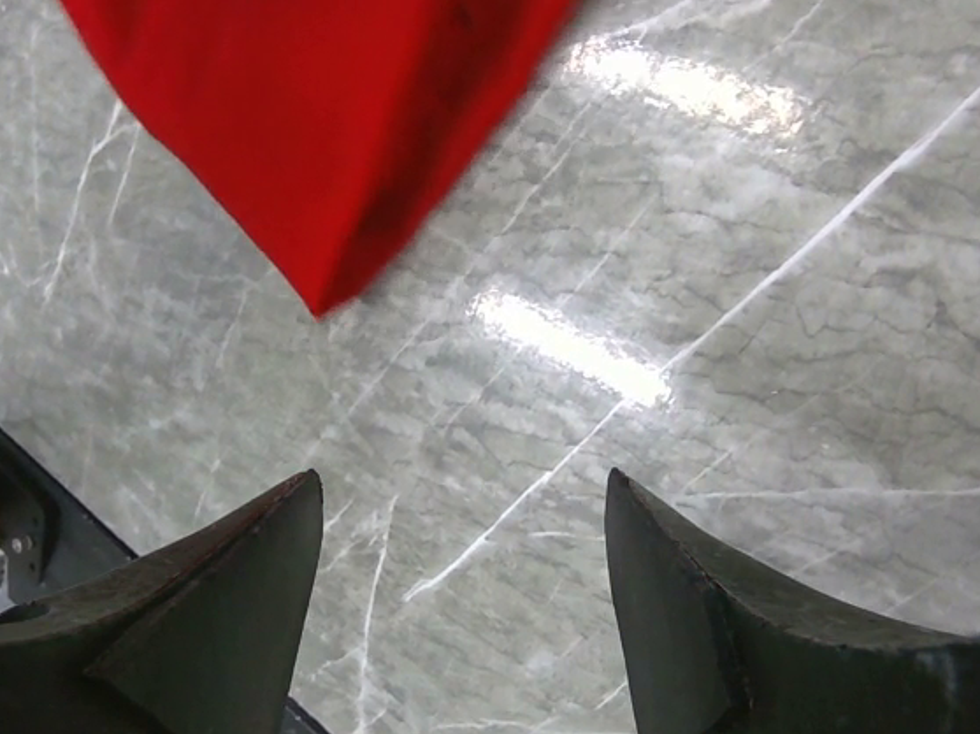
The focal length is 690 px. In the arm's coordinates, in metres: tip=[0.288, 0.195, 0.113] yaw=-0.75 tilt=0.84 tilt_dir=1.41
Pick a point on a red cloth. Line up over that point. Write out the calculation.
Red cloth: pixel (327, 109)
Where the gripper would land: (630, 407)
Gap right in the image ~ -0.119 m
Gap up in the image ~ 0.105 m
Image right, in the arm's axes = (cos(yaw), sin(yaw)) = (cos(-0.75), sin(-0.75)) = (0.732, -0.682)
Image up, in the arm's axes = (-sin(yaw), cos(yaw)) = (0.682, 0.732)
Move = gap right * image right + gap up * image up = -0.119 * (0.732, -0.682) + 0.105 * (0.682, 0.732) = (-0.015, 0.158) m
Goal = tip + move = (0.288, 0.195) + (-0.015, 0.158) = (0.273, 0.353) m
Length of the move = sqrt((-0.015)**2 + 0.158**2) = 0.159 m
Lined up before the move (within 0.02 m)? 0.159 >= 0.02, so no
